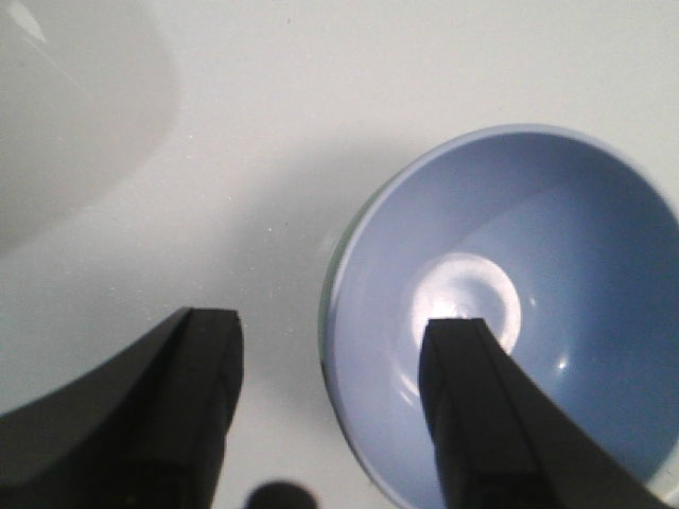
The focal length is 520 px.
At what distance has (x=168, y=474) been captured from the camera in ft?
0.24

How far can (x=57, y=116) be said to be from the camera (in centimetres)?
22.1

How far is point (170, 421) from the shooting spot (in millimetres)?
81

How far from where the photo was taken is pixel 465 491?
0.257 feet

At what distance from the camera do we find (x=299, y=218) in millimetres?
230

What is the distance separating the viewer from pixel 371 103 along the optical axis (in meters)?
0.24

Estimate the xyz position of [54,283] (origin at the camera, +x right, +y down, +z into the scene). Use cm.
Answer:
(-11.8, 2.2, 21.7)

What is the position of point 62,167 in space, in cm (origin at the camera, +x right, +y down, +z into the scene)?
(-11.7, -2.7, 22.0)

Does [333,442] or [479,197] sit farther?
[333,442]

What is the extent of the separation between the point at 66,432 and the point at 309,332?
160mm

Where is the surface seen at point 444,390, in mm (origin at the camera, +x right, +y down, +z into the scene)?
(18, 28, 93)

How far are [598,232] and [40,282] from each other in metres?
0.22

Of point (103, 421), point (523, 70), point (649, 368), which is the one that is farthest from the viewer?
point (523, 70)

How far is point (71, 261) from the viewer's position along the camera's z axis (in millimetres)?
219

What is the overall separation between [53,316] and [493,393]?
0.19 m

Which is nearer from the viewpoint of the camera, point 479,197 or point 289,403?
point 479,197

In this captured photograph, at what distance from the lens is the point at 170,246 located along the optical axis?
223mm

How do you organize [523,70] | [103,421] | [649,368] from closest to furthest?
[103,421] → [649,368] → [523,70]

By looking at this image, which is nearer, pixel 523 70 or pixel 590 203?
pixel 590 203

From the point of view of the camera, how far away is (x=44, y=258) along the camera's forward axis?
0.22 metres

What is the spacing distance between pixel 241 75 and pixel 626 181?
15.9cm

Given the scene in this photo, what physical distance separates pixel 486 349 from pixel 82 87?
20.2 cm

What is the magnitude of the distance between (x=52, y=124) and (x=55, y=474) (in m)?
0.19
